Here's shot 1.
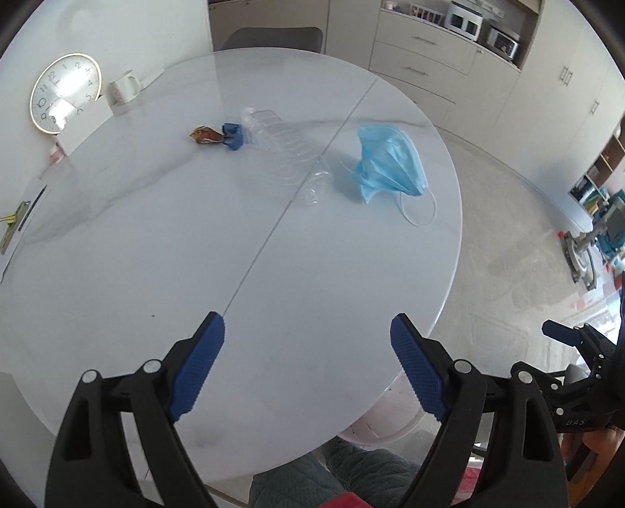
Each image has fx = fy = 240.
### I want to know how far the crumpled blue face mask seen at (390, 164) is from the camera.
It's about 0.274 m away.

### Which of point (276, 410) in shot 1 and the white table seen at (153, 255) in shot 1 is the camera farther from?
I'd go with the white table seen at (153, 255) in shot 1.

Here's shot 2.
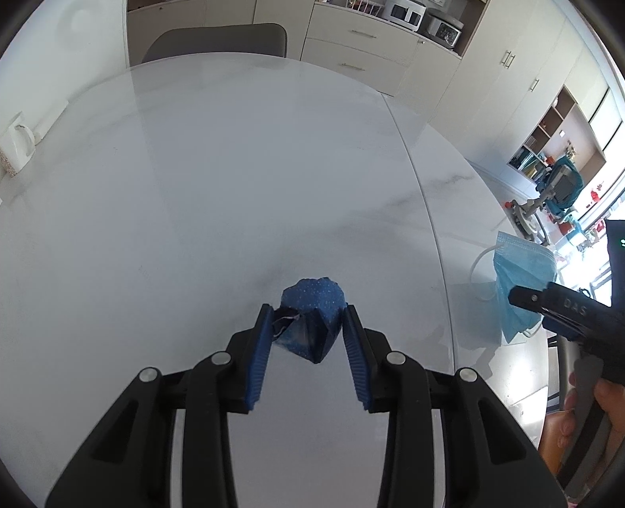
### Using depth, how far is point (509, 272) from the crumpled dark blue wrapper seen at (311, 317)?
Around 0.237 m, point to point.

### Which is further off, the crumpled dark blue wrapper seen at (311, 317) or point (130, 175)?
My answer is point (130, 175).

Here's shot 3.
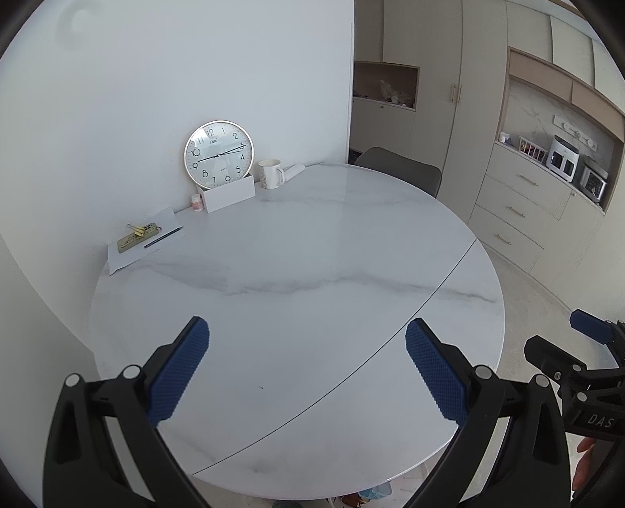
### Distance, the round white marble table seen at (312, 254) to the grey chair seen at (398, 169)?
The distance is about 0.683 m.

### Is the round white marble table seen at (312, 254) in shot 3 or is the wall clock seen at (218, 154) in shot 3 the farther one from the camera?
The wall clock.

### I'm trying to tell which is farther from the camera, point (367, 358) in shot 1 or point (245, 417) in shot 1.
Point (367, 358) in shot 1, by depth.

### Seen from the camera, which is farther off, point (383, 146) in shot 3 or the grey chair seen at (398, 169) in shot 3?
Point (383, 146) in shot 3, it's more distant.

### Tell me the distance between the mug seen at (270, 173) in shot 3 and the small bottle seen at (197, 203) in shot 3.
Around 0.287 m.

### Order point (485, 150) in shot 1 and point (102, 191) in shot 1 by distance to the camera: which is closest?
The nearer one is point (102, 191) in shot 1.

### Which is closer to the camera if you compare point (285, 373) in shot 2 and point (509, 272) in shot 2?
Point (285, 373) in shot 2, by the look of it.

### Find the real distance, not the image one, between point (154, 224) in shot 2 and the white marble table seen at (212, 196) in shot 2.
About 0.068 m apart.

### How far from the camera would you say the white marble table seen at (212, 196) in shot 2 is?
Its depth is about 0.233 m.

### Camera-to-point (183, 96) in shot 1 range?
It's roughly 0.475 m from the lens.

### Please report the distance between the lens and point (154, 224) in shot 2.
That's 0.203 m.

